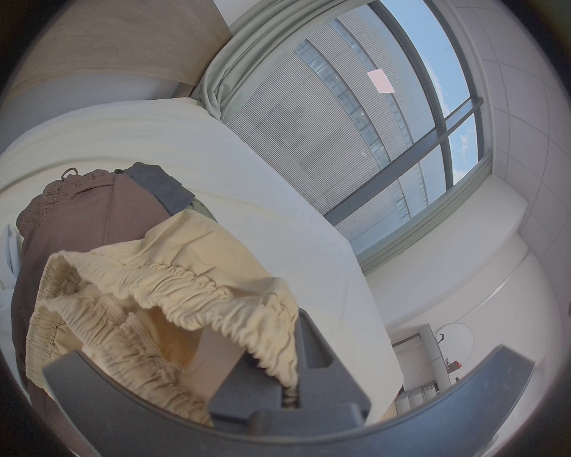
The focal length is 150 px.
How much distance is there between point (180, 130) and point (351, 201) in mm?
1446

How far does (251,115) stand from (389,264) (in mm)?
2281

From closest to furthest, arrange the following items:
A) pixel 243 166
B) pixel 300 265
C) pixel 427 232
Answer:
pixel 300 265, pixel 243 166, pixel 427 232

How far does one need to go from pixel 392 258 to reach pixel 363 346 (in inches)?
67.94

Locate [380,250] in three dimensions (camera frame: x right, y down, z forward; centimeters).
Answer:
(115.4, 26.8, 167.7)

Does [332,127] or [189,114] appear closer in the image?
[189,114]

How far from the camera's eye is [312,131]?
105.9cm

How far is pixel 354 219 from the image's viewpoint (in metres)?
1.533

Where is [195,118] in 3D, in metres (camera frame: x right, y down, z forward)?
(-0.431, -0.531, 0.579)

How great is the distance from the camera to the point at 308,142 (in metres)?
1.111

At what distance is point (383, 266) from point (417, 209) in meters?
0.868

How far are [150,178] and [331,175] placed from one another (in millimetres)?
1353

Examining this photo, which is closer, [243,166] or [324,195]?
[243,166]

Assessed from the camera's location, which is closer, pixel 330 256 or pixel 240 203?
pixel 240 203

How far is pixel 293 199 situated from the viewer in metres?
0.997

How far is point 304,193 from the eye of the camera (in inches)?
55.79

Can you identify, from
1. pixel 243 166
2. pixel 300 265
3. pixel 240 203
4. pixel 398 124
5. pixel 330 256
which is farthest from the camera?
pixel 398 124

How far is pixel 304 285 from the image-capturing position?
48.1cm

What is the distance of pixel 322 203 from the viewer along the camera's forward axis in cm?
151.7

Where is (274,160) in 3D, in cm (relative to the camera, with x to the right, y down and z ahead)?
(-8.8, -55.0, 118.2)

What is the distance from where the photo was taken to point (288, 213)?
2.478 ft

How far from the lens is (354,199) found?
1.425 m

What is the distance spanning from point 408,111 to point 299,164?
1152 millimetres
